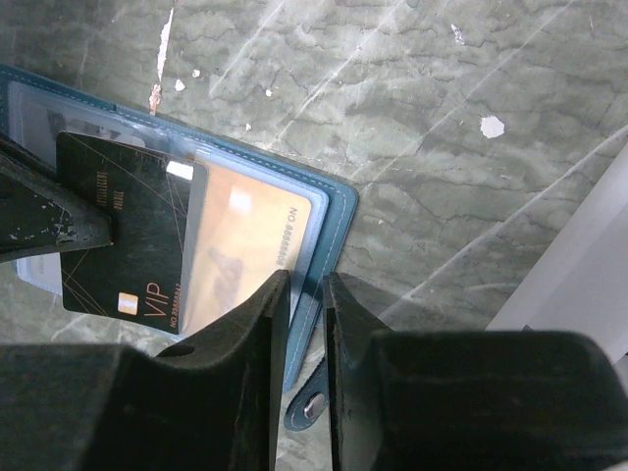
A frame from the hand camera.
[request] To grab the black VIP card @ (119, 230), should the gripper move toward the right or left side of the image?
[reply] left
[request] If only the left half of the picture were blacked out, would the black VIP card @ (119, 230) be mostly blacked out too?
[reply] yes
